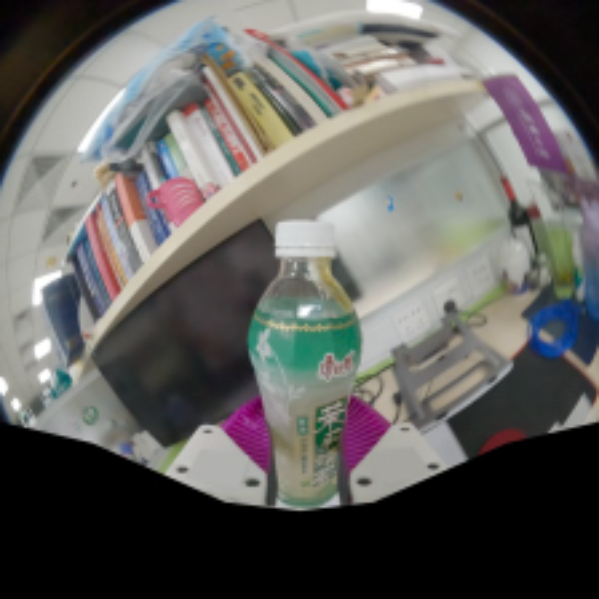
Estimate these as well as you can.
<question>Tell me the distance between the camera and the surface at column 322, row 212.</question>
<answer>49.5 centimeters</answer>
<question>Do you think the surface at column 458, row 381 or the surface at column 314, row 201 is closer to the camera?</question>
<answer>the surface at column 458, row 381</answer>
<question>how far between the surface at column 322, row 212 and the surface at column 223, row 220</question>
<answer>24.9 centimeters</answer>
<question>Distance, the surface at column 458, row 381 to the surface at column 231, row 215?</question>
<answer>50.1 centimeters</answer>
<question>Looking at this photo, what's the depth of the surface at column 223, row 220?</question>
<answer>32.3 centimeters</answer>
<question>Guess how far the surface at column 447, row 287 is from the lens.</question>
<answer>48.0 centimeters</answer>
